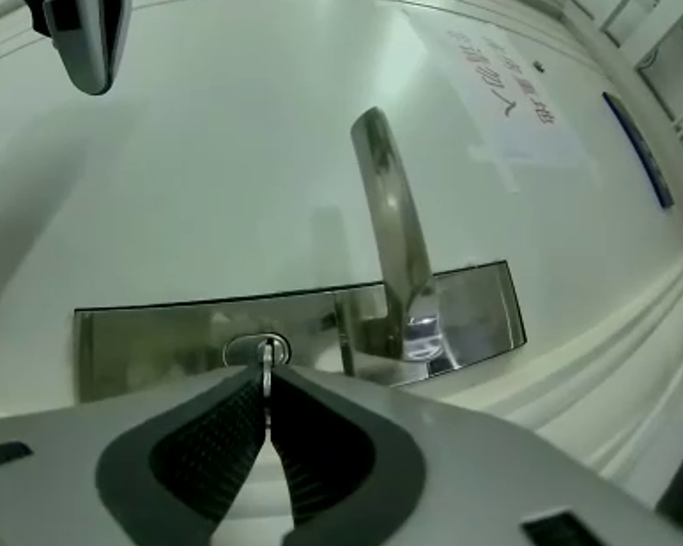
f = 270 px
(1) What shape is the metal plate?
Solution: Long rectangle
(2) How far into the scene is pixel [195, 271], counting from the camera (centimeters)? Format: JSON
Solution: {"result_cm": 16.5}
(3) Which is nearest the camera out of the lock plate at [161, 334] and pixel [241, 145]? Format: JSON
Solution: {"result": "lock plate at [161, 334]"}
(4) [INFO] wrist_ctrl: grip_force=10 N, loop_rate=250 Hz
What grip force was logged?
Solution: The logged grip force was 10 N.
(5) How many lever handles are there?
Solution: Just one
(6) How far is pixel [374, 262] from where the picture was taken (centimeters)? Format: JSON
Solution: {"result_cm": 20.2}
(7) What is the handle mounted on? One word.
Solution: Door
